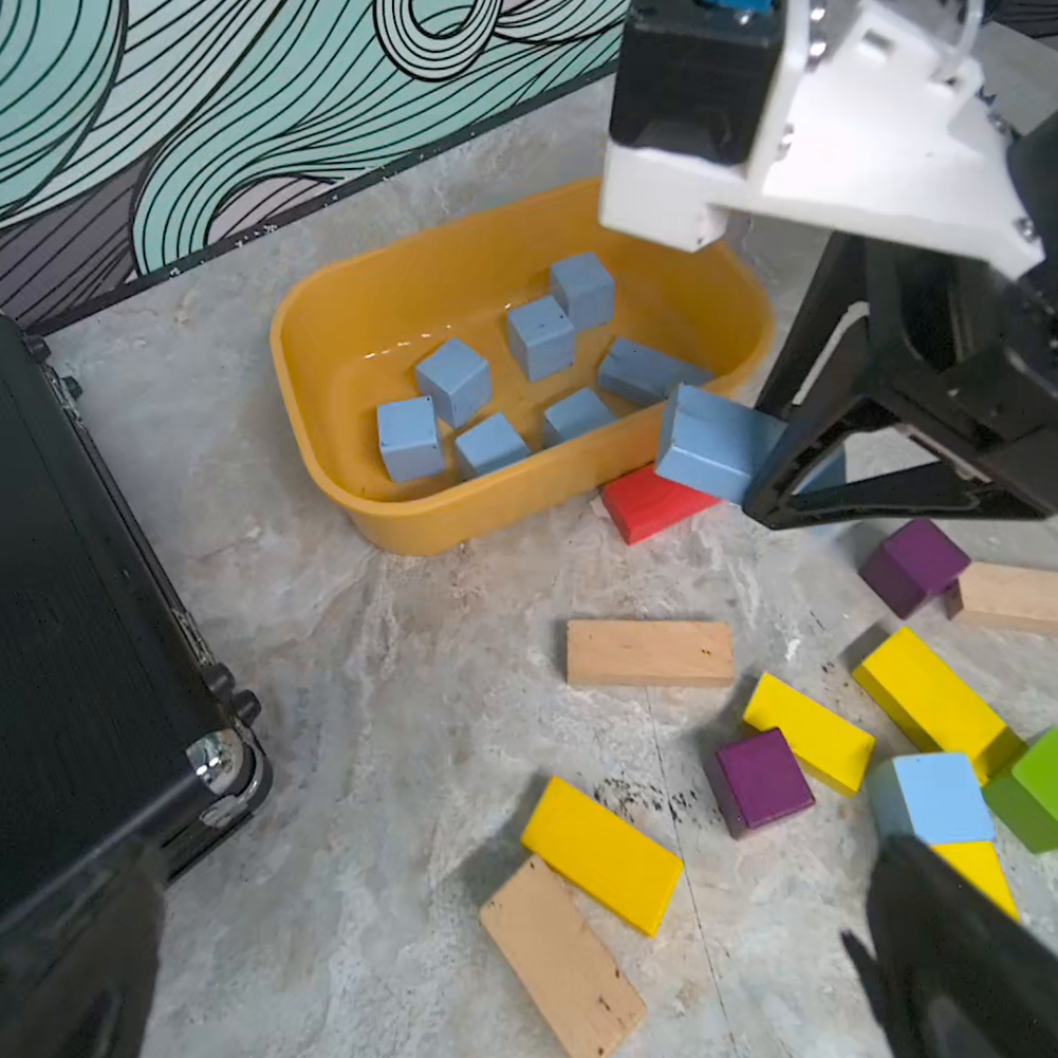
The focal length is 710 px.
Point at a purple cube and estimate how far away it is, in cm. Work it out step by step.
Position in the image: (757, 781)
Endpoints: (716, 798), (797, 763)
Size in pixels = √((797 − 716)² + (798 − 763)²) = 88 px
Physical size ≈ 3.5 cm
Depth = focal length × physical size ÷ size in pixels = 710 × 3.5 ÷ 88 = 28.2 cm
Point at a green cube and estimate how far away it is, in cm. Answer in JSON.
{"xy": [1055, 785], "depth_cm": 27.3}
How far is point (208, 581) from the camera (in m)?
0.371
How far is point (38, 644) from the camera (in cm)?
28.7
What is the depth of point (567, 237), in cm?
44.5
